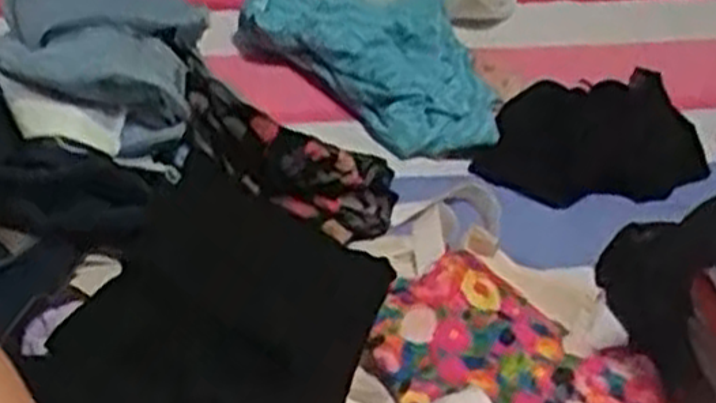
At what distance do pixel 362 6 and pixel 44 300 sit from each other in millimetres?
410

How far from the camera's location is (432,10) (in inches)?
36.01

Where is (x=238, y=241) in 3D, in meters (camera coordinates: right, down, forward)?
(-0.088, 0.030, 0.751)

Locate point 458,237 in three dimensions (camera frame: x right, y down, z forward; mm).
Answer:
(78, 28, 796)

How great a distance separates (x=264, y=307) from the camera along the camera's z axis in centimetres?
73.7

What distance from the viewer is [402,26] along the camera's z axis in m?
0.911

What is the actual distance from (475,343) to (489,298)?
0.137 feet

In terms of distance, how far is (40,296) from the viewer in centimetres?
66.4

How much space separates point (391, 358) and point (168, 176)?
21.6 cm

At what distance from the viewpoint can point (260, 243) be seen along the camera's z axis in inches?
29.49

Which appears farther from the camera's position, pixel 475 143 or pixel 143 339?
pixel 475 143

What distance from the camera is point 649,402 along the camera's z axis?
67.9 cm

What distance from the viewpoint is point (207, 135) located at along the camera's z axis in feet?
2.476

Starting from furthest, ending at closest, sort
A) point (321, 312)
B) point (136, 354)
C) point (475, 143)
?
point (475, 143) > point (321, 312) > point (136, 354)

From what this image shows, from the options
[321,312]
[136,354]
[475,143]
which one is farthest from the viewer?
[475,143]

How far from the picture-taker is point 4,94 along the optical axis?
2.305ft

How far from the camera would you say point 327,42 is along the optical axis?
0.897 metres

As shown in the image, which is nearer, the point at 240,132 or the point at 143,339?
the point at 143,339

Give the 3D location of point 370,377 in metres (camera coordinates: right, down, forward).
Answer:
(0.009, 0.120, 0.694)

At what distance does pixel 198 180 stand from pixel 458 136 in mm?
238

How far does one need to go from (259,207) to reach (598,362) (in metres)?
0.268

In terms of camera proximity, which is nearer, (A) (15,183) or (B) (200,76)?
(A) (15,183)

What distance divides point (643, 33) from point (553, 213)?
249mm
